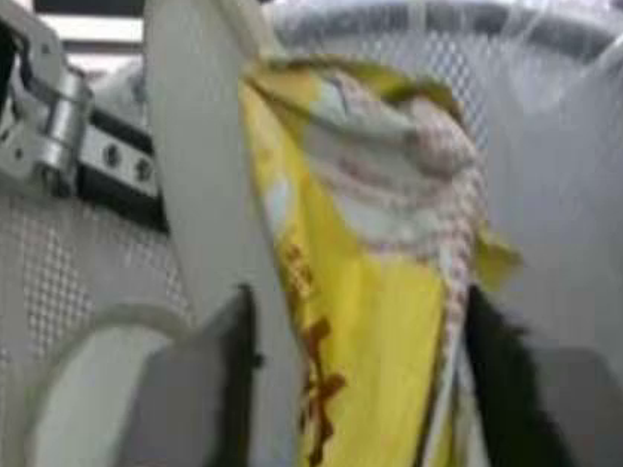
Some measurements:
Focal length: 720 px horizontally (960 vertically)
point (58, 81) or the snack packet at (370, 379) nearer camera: the snack packet at (370, 379)
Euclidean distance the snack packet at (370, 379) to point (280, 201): 3.0 cm
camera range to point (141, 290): 25.1 cm
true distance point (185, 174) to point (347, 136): 8.3 cm
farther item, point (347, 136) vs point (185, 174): point (185, 174)
